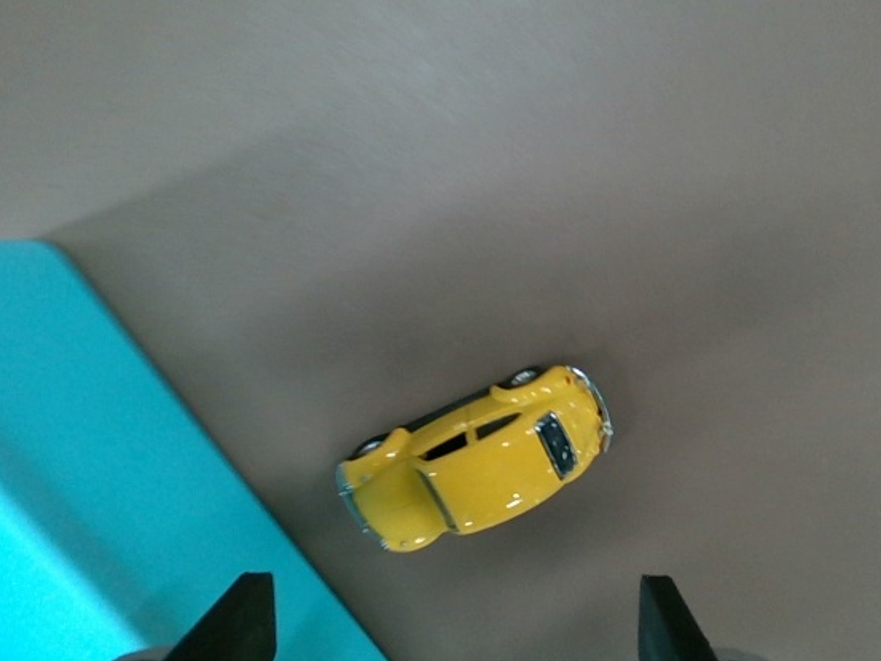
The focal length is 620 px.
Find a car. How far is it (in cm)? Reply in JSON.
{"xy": [475, 465], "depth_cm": 22.7}
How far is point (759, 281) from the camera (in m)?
0.247
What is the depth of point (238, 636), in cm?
12.9
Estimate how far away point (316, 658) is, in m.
0.227
